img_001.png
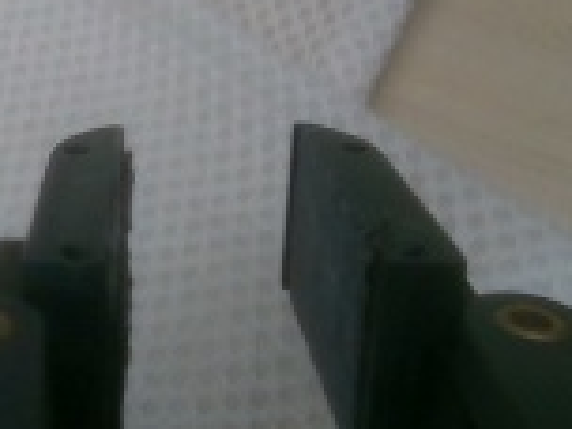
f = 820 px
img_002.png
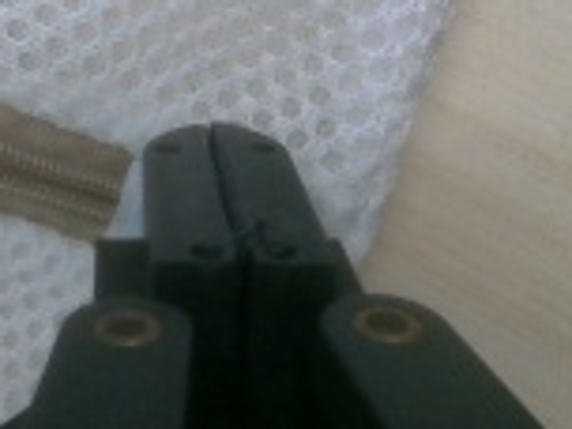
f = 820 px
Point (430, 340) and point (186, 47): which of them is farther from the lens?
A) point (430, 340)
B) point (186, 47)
B
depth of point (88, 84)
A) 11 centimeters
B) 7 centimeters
A
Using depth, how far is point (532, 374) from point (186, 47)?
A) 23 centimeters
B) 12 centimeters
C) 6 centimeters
C
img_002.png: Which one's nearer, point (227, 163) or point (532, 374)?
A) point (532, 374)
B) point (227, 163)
B
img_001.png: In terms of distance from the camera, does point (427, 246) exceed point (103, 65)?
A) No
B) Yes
A
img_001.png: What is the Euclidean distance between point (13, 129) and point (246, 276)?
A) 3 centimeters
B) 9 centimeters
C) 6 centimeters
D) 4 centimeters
C
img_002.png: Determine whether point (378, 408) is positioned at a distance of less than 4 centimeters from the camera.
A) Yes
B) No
B
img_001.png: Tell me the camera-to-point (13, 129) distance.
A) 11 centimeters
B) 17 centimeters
B
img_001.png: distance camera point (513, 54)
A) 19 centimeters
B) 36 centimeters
A
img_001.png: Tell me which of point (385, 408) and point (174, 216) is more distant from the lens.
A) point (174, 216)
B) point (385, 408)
A
